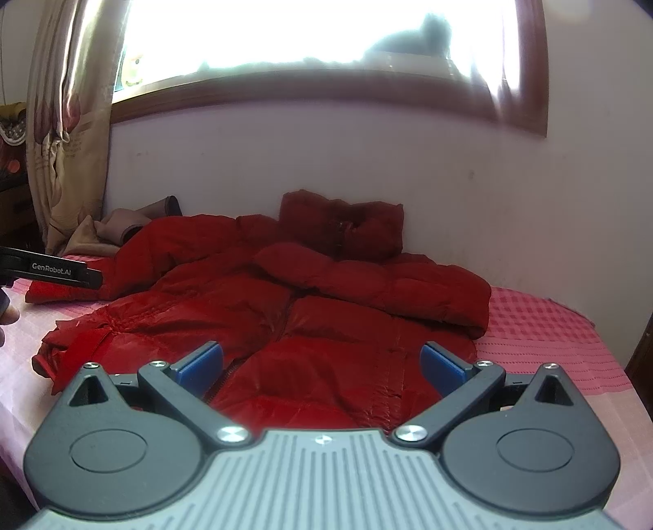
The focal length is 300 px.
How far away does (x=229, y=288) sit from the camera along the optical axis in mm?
346

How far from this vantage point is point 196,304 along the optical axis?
310 millimetres

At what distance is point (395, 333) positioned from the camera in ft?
0.99

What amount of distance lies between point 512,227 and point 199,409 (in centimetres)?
57.6

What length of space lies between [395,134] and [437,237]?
0.20 metres

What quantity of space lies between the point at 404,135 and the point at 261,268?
1.154 ft

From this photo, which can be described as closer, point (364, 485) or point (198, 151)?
point (364, 485)

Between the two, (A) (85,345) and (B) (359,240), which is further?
(B) (359,240)

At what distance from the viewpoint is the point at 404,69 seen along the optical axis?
0.45 metres

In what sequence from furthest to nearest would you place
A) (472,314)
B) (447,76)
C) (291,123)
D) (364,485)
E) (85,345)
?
(291,123) > (447,76) > (472,314) > (85,345) > (364,485)

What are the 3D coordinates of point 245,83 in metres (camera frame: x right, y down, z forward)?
(-0.172, -0.412, 0.526)

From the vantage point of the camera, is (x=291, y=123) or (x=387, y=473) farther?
(x=291, y=123)

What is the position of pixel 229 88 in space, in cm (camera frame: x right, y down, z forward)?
(-20.9, -41.1, 53.6)

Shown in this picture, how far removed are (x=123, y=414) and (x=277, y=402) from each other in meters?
0.20

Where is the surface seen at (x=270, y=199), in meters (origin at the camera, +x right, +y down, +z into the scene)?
(-0.116, -0.165, 0.603)

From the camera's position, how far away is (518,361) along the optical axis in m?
0.31

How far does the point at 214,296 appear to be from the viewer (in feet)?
1.08

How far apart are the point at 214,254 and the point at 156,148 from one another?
0.45m

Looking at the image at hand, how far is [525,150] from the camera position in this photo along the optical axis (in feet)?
1.42

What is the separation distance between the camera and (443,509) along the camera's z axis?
0.04 metres

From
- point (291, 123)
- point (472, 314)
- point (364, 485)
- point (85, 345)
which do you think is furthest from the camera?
point (291, 123)

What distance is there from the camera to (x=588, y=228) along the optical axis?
17.11 inches

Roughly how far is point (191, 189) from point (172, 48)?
18.35 inches
